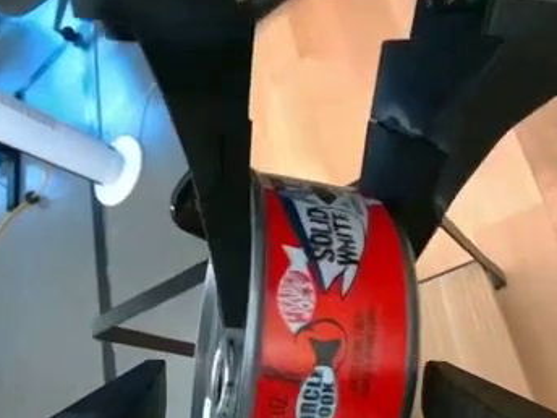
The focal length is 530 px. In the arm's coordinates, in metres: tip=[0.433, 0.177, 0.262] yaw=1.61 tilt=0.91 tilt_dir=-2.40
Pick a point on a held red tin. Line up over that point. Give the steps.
Held red tin: pixel (305, 373)
Spot straight below the gripper: (300, 379)
Gap right in the image ≈ 0.007 m
Gap up in the image ≈ 0.000 m
Image right, in the arm's axes = (cos(yaw), sin(yaw)) = (cos(1.61), sin(1.61)) = (-0.039, 0.999)
Image up, in the arm's axes = (-sin(yaw), cos(yaw)) = (-0.999, -0.039)
Move = gap right · image right + gap up · image up = 0.007 · (-0.039, 0.999) + 0.000 · (-0.999, -0.039) = (0.000, 0.007) m
Goal = tip + move = (0.433, 0.177) + (0.000, 0.007) = (0.433, 0.184) m
Length of the move = √(0.000² + 0.007²) = 0.007 m
Lined up before the move (within 0.02 m)? 0.007 < 0.02, so yes
